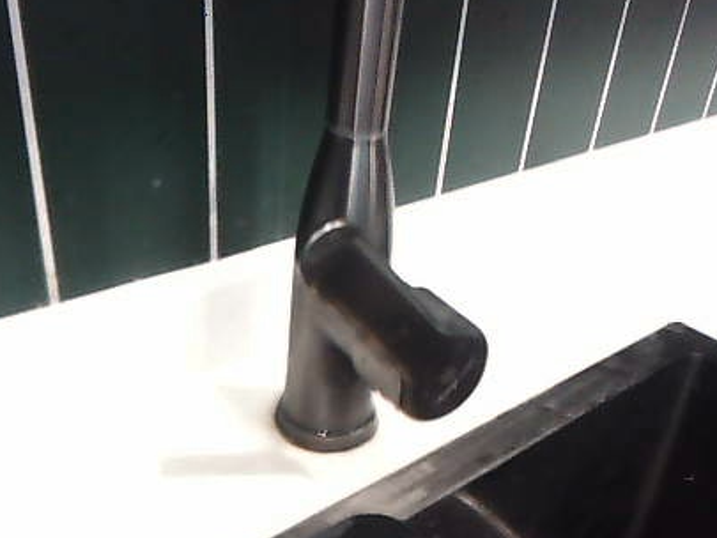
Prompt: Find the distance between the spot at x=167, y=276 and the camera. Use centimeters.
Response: Its depth is about 37.5 centimeters.

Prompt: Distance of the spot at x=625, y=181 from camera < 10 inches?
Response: No

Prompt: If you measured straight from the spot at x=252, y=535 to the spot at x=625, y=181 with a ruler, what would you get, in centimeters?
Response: It comes to 41.0 centimeters.

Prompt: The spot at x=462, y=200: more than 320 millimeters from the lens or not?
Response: Yes

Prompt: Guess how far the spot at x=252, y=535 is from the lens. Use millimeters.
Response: Close to 312 millimeters.

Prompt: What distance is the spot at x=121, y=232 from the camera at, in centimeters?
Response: Maybe 35.2 centimeters.

